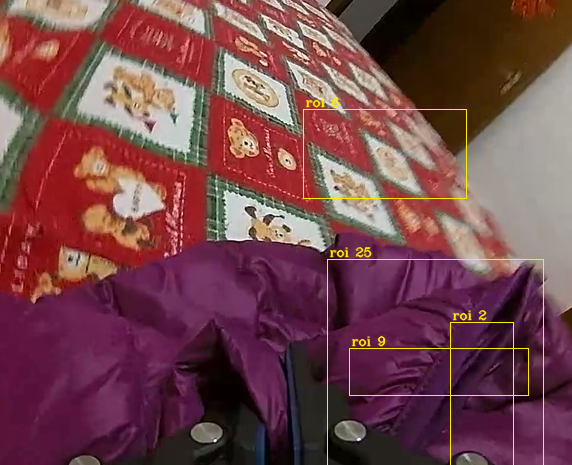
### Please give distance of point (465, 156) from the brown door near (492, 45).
roughly 26.6 inches

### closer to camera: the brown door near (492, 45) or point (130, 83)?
point (130, 83)

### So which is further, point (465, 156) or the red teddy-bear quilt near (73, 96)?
point (465, 156)

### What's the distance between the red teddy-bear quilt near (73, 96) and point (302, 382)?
roughly 6.6 inches

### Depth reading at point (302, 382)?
roughly 3.6 inches

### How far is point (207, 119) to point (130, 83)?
roughly 2.0 inches

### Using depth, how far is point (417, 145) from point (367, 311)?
roughly 16.0 inches

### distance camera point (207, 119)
roughly 9.0 inches

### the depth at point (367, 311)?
roughly 6.2 inches

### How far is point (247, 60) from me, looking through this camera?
roughly 12.9 inches

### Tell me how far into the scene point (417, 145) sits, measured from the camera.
roughly 20.1 inches

